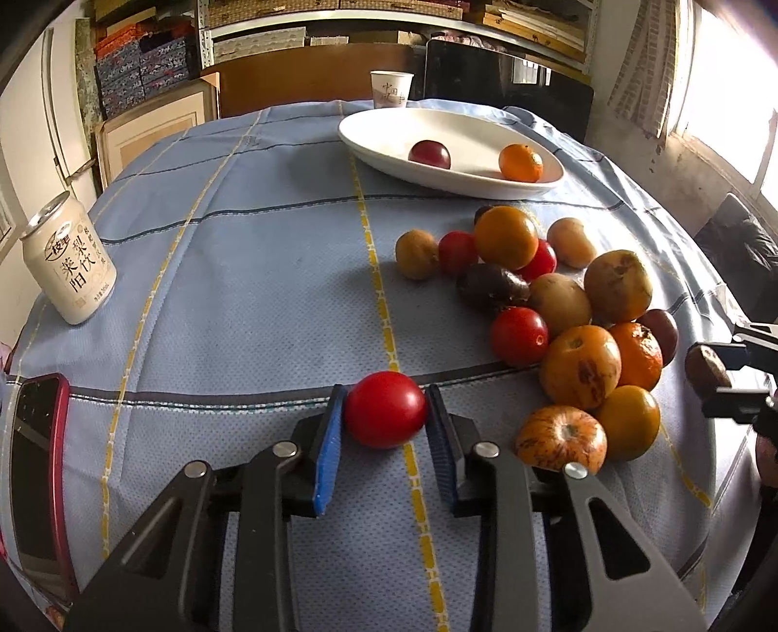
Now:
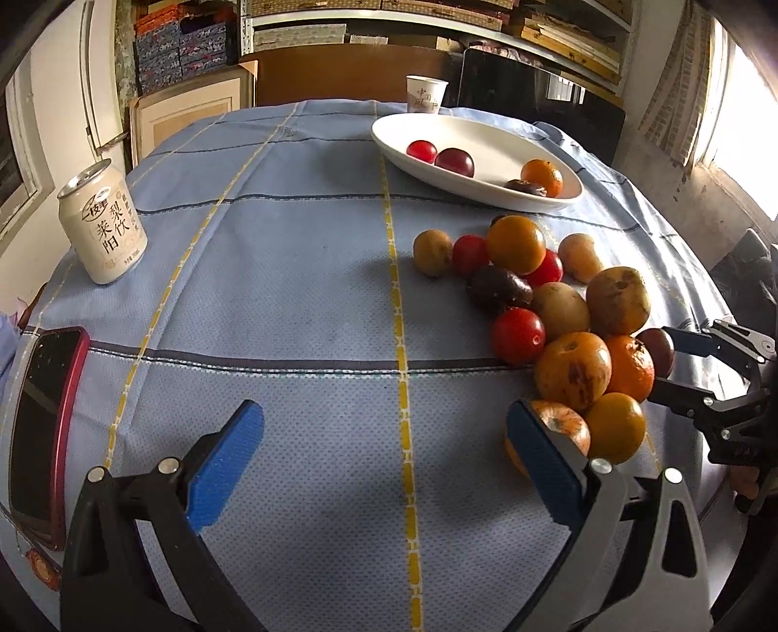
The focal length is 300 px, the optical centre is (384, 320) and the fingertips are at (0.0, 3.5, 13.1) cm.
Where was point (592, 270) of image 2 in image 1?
[584, 254]
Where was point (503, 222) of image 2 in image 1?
[489, 215]
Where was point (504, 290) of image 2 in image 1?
[500, 290]
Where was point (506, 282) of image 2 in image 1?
[501, 281]
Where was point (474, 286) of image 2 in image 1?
[467, 287]
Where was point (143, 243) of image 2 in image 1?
[112, 276]
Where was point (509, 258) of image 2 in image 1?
[500, 253]
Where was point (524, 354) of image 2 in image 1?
[529, 356]
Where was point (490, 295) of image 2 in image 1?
[484, 295]
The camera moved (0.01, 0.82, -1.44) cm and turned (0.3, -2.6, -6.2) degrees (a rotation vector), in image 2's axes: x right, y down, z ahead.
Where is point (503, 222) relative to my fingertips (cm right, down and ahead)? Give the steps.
Match in image 1: (489, 215)
Lens distortion: small
Without the rotation = (489, 215) rotated by (-0.3, 2.6, 6.2) degrees = (515, 228)
Parallax in x = 515 - 503 = 12 px
Pixels from centre = 515 - 384 = 131 px
Depth = (focal length * move right - pixels from centre * move ahead) / parallax = (300 * 0.01 - 131 * (-1.44)) / 12 = (3 - (-188.64)) / 12 = 191.64 / 12 = 16.0 cm
Right of the camera ~ 7.0 cm
Down from the camera ~ -5.7 cm
Offset = (right, down, depth) - fingertips = (7.0, -5.7, 16.0) - (0.0, 3.5, 13.1) = (7.0, -9.2, 2.9) cm
If I closed now, would that point be between the fingertips? no
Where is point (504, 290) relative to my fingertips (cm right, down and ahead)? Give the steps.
Match in image 1: (500, 290)
Lens distortion: small
Without the rotation = (500, 290) rotated by (-0.3, 2.6, 6.2) degrees = (518, 305)
Parallax in y = 305 - 290 = 15 px
Pixels from centre = 305 - 320 = -15 px
Depth = (focal length * move down - pixels from centre * move ahead) / parallax = (300 * 0.82 - (-15) * (-1.44)) / 15 = (246 - 21.6) / 15 = 224.4 / 15 = 15.0 cm
Right of the camera ~ 6.3 cm
Down from the camera ~ -1.5 cm
Offset = (right, down, depth) - fingertips = (6.3, -1.5, 15.0) - (0.0, 3.5, 13.1) = (6.3, -5.0, 1.9) cm
If I closed now, would that point be between the fingertips? no
